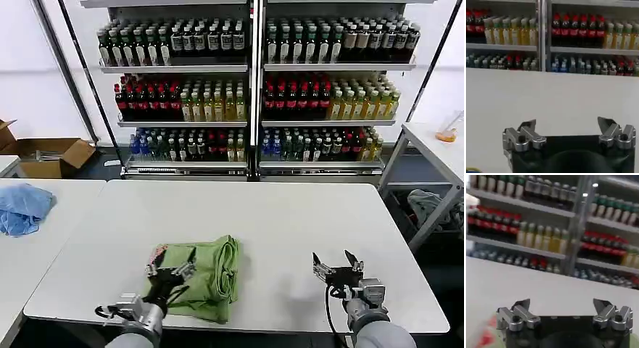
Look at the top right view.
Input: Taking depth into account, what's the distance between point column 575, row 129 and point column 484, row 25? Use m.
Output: 1.25 metres
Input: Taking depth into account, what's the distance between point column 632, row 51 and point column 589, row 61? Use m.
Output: 0.38 metres
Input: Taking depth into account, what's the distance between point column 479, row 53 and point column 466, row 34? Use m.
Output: 0.25 metres
